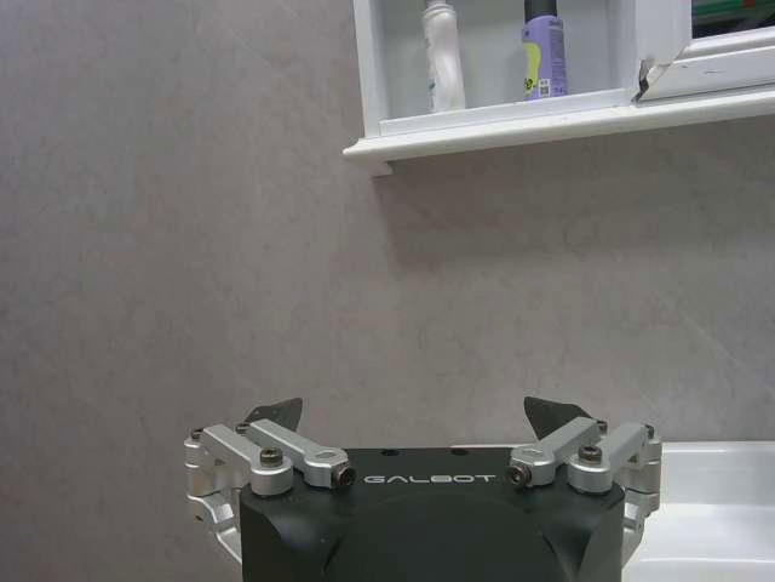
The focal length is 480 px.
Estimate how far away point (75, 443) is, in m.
0.759
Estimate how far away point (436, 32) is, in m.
0.518
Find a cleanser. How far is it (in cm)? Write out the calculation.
Position in the image: (442, 55)
Opposite edges: (427, 57), (459, 54)
Span in the image = sqrt((459 - 427)**2 + (57 - 54)**2) = 32 px
Real span ~ 3.6 cm
Distance = focal length * real span / span in the image = 480 * 3.6 / 32 = 54.0 cm
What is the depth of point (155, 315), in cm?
70.8
